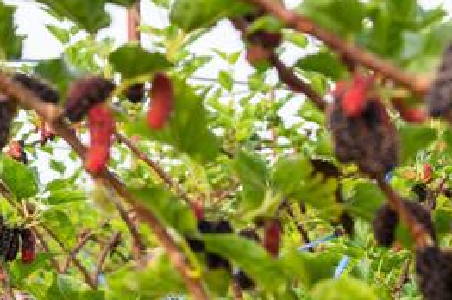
In the real world, the longest dimension of the red mulberry fruit at x=100, y=138 is about 2.6 centimeters.
From the lens, the red mulberry fruit at x=100, y=138 is about 53.2 centimeters away.
